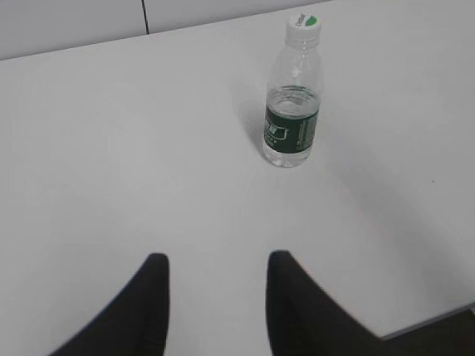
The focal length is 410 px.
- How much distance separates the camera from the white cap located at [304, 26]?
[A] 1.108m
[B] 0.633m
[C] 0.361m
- [C]
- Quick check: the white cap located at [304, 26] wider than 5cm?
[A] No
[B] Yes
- [A]
